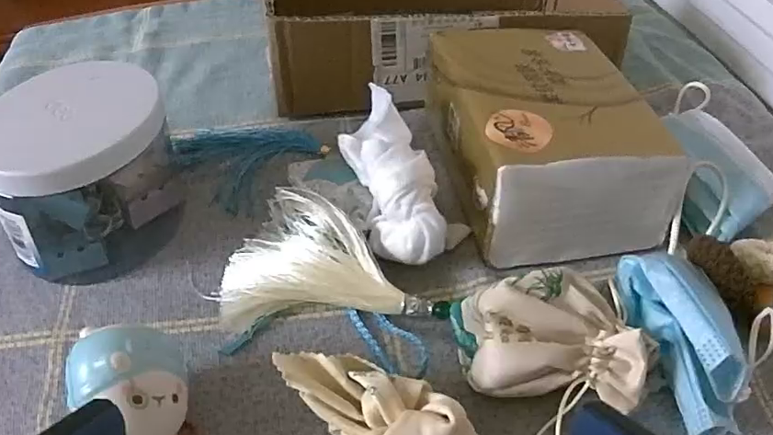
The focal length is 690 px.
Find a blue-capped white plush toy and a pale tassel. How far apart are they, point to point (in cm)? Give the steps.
Blue-capped white plush toy: pixel (135, 367), depth ≈ 22.7 cm
Pale tassel: pixel (313, 255), depth ≈ 30.3 cm
Difference in the image plane ≈ 6.9 cm
Depth difference = 30.3 − 22.7 = 7.6 cm
Straight-line distance = √(difference in the image plane² + depth difference²) = √(6.9² + 7.6²) = 10.3 cm
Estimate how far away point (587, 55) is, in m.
0.350
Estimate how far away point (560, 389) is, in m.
0.263
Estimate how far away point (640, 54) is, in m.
0.469
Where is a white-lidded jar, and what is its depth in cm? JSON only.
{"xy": [73, 164], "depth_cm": 27.4}
